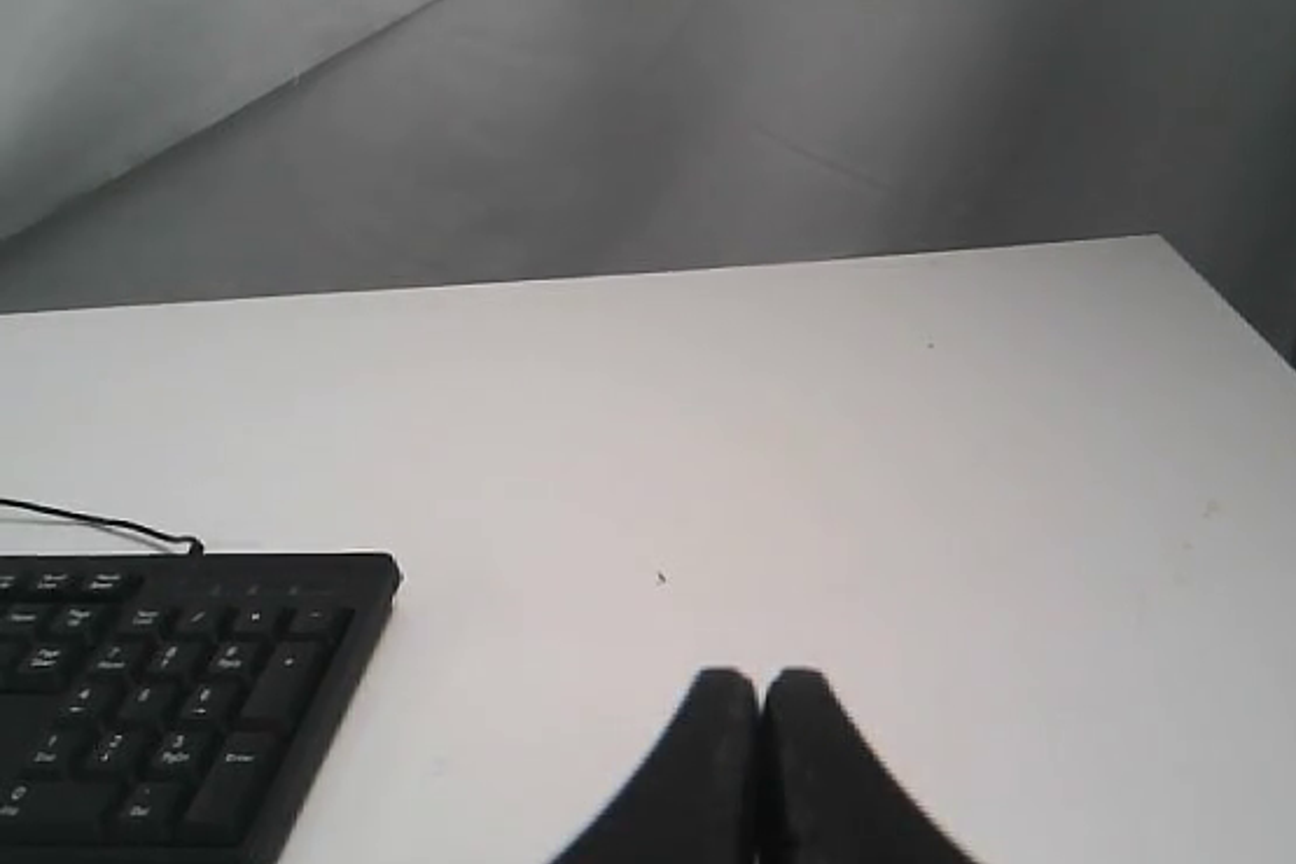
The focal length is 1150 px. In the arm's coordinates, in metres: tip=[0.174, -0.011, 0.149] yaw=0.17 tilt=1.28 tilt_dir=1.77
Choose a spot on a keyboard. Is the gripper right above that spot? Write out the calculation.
Keyboard: pixel (173, 687)
Spot straight below the gripper: below the picture
Error right in the picture ≈ -0.183 m
Error up in the picture ≈ 0.171 m
Picture right, in the arm's axes = (cos(yaw), sin(yaw)) = (cos(0.17), sin(0.17)) = (0.986, 0.169)
Picture up, in the arm's axes = (-sin(yaw), cos(yaw)) = (-0.169, 0.986)
Move = error right · picture right + error up · picture up = -0.183 · (0.986, 0.169) + 0.171 · (-0.169, 0.986) = (-0.209, 0.138) m
New position = tip + move = (0.174, -0.011) + (-0.209, 0.138) = (-0.035, 0.127) m
Length of the move = √((-0.209)² + 0.138²) = 0.250 m
Lined up (within 0.02 m)? 0.250 ≥ 0.02, so no
